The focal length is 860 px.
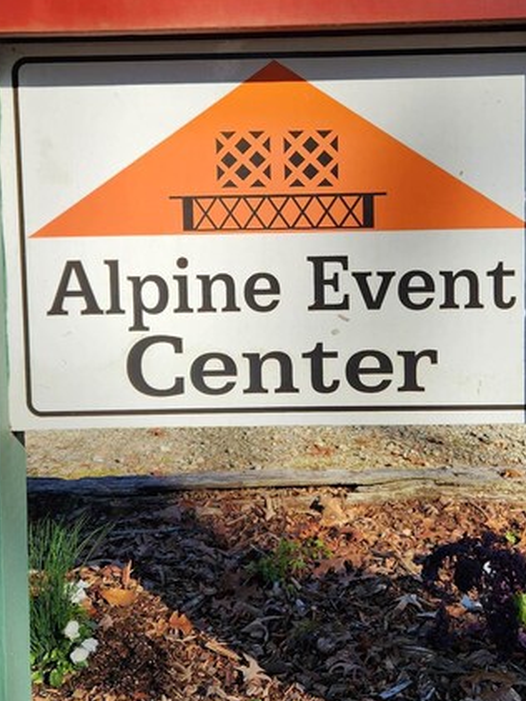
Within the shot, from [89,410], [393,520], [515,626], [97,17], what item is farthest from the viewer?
[393,520]

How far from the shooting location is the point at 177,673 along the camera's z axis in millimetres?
2271

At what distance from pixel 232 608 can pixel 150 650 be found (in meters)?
0.29

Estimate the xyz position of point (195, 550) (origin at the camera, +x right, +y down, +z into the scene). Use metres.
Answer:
(-0.21, 0.62, 2.88)

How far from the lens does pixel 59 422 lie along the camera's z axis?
5.72 feet

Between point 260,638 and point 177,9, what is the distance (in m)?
1.65

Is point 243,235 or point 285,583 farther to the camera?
point 285,583

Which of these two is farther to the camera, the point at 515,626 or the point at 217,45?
the point at 515,626

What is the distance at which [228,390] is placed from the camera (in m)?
1.73

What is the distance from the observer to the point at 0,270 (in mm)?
1669

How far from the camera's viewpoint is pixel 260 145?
1638 mm

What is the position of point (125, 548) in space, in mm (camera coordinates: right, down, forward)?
(-438, 623, 2912)

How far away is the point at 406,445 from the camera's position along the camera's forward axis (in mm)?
4282

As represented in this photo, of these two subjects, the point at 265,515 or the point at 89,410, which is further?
the point at 265,515

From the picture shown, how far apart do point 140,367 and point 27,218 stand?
0.36 meters

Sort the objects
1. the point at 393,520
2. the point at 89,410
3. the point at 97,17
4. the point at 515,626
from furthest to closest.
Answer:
1. the point at 393,520
2. the point at 515,626
3. the point at 89,410
4. the point at 97,17

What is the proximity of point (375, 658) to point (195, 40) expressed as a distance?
62.1 inches

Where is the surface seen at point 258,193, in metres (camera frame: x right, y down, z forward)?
(-0.01, -0.31, 1.66)

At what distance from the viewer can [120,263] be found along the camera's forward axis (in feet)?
5.55

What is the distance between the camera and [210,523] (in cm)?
306

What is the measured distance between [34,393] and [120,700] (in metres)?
0.86

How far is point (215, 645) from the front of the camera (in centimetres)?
238

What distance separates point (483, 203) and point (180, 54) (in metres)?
0.65
